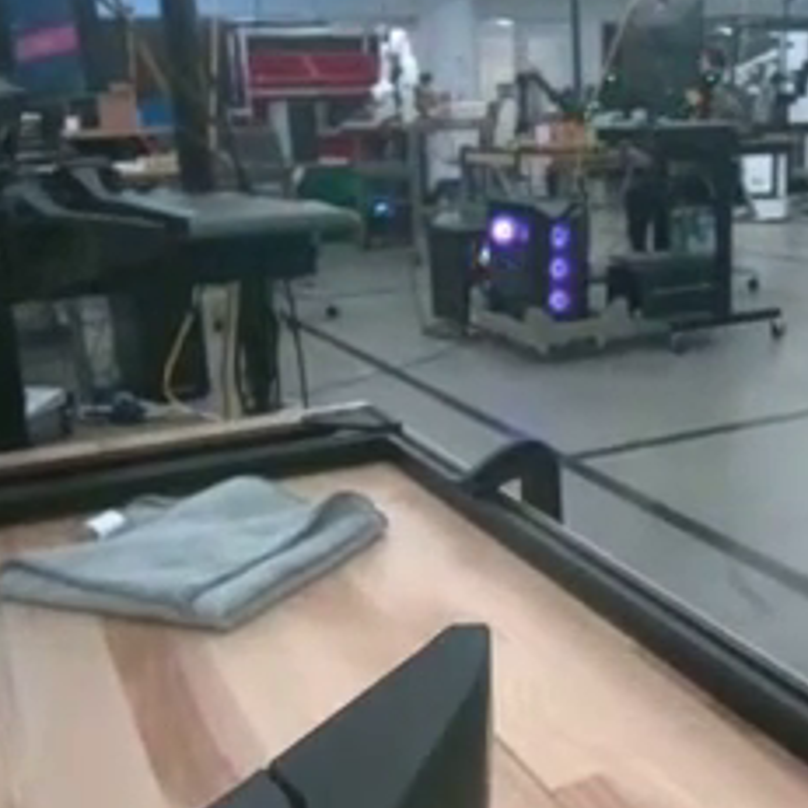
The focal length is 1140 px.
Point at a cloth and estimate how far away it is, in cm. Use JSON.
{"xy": [211, 554], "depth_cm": 62.7}
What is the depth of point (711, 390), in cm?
428.4
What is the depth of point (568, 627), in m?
0.570
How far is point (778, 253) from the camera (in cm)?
615.4
